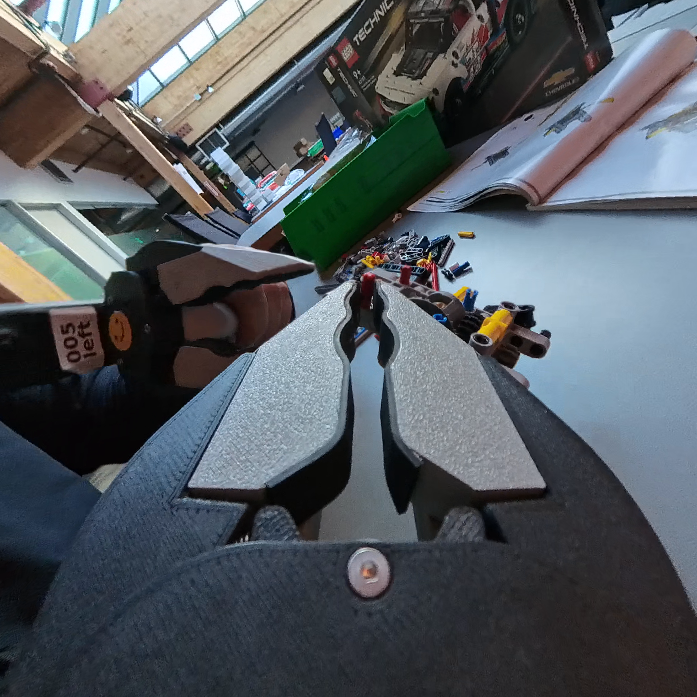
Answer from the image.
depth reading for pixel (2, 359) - 7.5 inches
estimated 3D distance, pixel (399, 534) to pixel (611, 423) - 4.0 inches
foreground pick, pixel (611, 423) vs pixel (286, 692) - Pixel (286, 692)
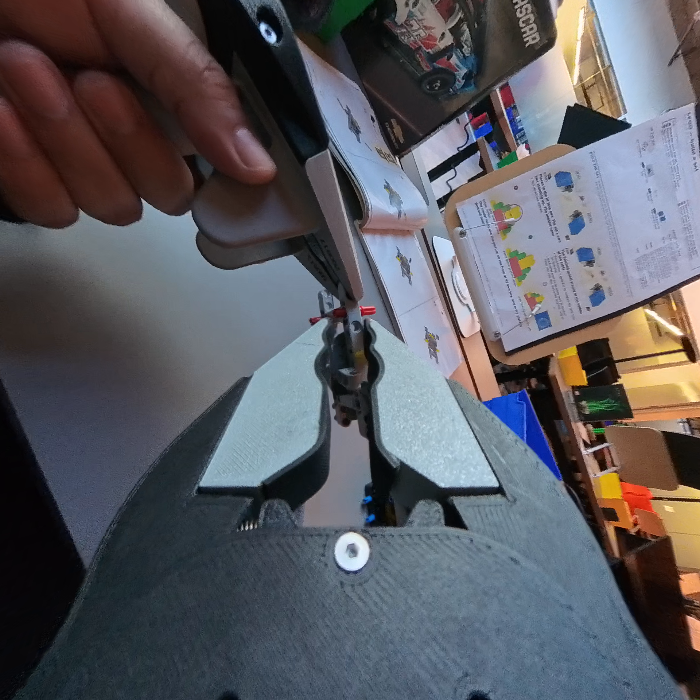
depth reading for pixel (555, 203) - 19.7 inches
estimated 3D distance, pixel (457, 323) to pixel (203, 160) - 21.9 inches
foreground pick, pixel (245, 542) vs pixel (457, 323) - Pixel (245, 542)
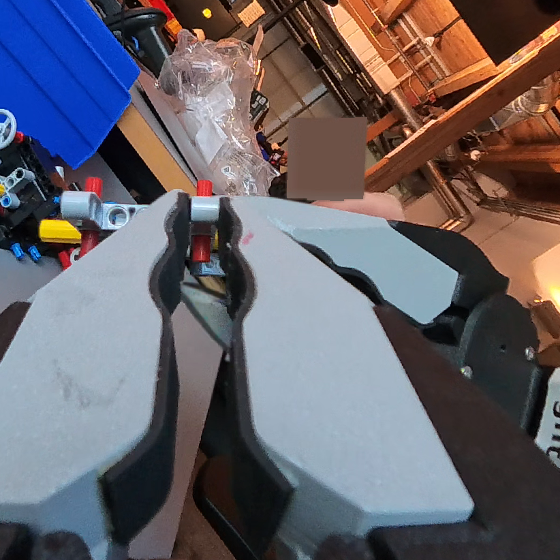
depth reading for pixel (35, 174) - 12.1 inches
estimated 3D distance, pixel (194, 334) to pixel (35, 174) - 10.1 inches
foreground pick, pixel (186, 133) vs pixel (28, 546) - Pixel (28, 546)
